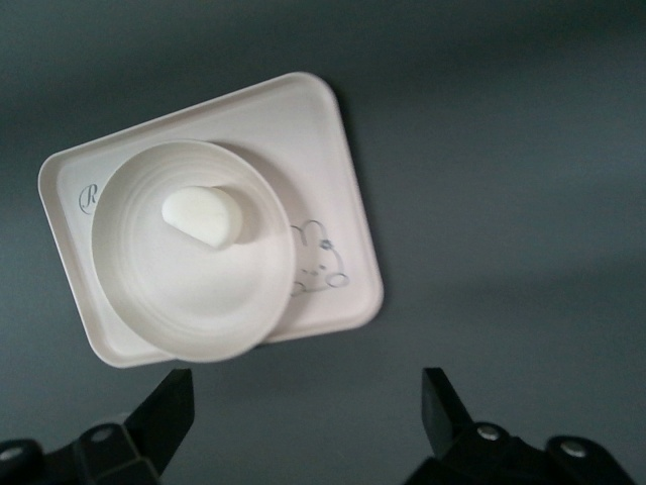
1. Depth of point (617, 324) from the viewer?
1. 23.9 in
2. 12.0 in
2
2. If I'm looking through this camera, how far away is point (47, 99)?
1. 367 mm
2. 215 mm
1
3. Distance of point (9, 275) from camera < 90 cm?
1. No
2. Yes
2
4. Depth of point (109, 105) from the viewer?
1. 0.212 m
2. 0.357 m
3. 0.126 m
2
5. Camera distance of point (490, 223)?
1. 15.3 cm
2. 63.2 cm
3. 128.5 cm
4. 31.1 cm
4
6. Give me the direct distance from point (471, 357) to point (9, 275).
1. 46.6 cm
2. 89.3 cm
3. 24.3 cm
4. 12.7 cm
1
